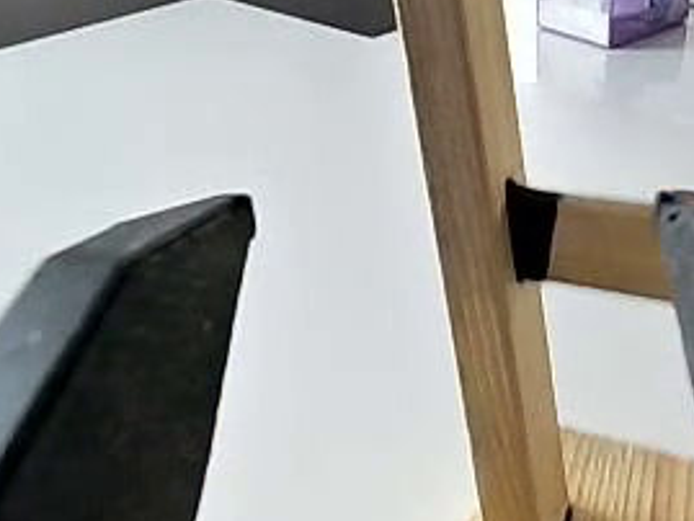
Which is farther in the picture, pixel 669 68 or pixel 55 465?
pixel 669 68

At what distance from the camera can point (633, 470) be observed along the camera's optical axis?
10.50 inches

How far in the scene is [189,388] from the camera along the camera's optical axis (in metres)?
0.089

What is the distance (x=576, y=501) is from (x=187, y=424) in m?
0.208

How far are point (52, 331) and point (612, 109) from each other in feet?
1.670

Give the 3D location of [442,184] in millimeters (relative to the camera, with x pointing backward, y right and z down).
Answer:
(-169, 21, -16)

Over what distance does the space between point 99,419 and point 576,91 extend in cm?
53.9

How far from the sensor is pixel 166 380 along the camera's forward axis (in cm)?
8.3

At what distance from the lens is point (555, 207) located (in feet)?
0.550

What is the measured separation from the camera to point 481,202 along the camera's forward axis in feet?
0.548

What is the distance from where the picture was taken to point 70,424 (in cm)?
6.8

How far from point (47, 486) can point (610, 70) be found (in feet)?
1.931

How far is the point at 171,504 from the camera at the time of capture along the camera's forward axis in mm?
85

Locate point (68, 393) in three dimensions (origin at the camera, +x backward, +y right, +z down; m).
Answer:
(-0.067, -0.021, 0.010)

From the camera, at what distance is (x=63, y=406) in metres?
0.067

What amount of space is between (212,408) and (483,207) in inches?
3.49

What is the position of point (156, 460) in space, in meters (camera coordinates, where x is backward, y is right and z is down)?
(-0.081, -0.017, 0.018)

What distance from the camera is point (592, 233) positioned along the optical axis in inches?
6.54

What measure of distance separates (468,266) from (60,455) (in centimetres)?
12.3
